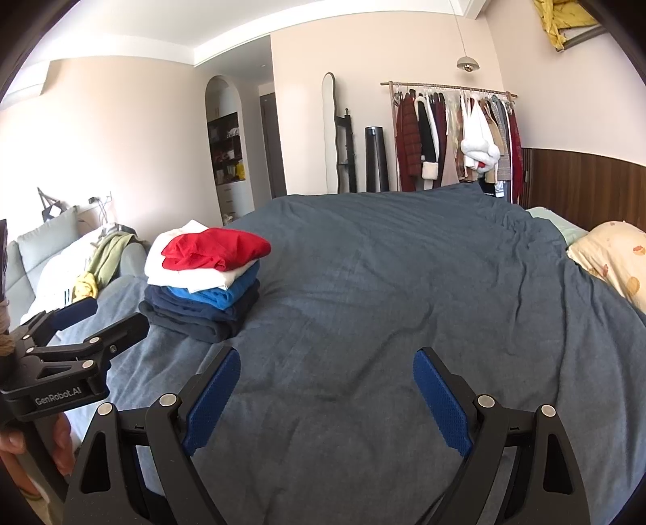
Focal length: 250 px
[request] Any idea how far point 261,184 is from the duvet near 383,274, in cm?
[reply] 322.2
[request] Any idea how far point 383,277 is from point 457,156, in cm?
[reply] 127.4
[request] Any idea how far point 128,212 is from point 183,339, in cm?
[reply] 181.2
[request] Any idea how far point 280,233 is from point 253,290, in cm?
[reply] 46.6
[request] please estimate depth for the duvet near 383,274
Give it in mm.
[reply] 563
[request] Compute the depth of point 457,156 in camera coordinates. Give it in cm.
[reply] 129.7
